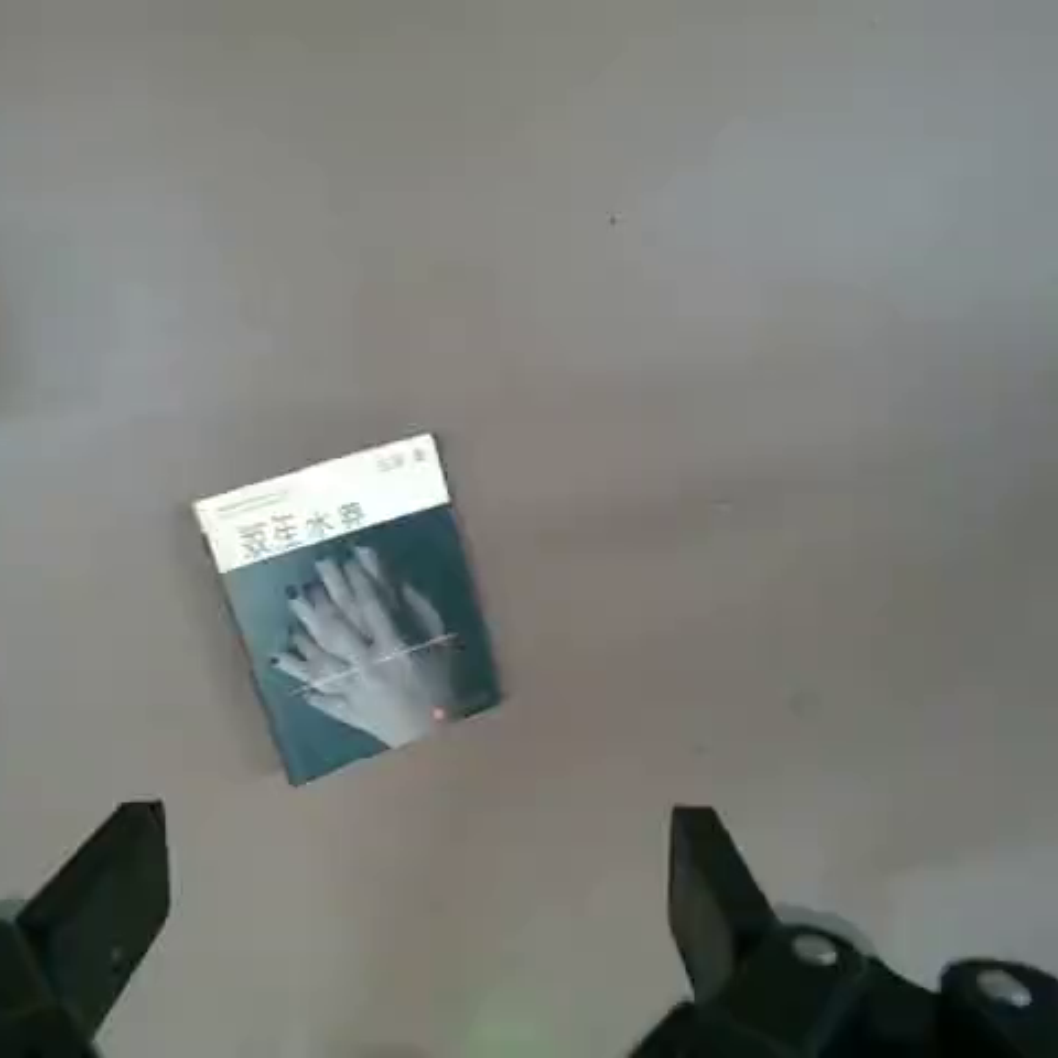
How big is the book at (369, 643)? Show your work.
True size ≈ 20.8 cm
Endpoints: (311, 467), (403, 743)
Apparent size = sqrt((403 - 311)^2 + (743 - 467)^2) = 291 px
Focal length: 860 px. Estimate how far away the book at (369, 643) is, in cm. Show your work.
Distance from the camera = focal length * true size / apparent size = 860 * 20.8 / 291 = 61.5 cm
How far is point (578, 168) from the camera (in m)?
0.573
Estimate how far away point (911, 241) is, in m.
0.610
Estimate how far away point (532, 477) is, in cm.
61.7
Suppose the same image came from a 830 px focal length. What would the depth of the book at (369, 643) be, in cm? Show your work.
Distance from the camera = focal length * true size / apparent size = 830 * 20.8 / 291 = 59.3 cm
